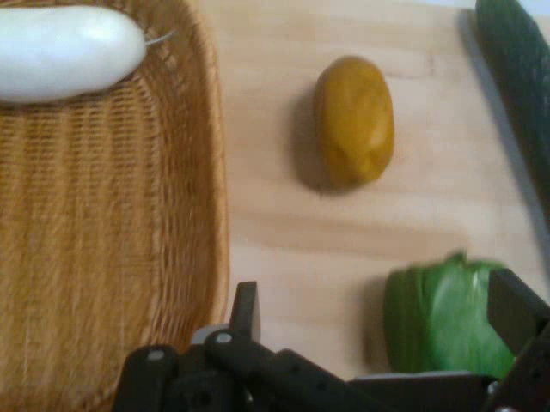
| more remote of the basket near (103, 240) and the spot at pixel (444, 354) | basket near (103, 240) |
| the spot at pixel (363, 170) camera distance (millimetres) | 338 |
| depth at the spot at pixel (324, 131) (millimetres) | 342 |
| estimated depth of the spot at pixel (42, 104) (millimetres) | 374 |
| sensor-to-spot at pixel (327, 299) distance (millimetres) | 349 |
